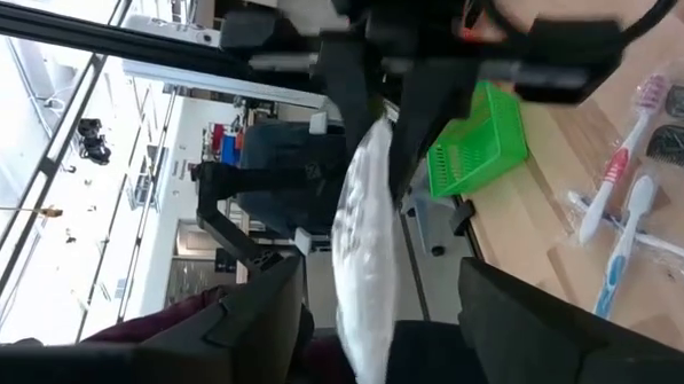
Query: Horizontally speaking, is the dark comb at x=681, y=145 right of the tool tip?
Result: Yes
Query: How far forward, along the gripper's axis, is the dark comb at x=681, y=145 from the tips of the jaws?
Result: Still 0.205 m.
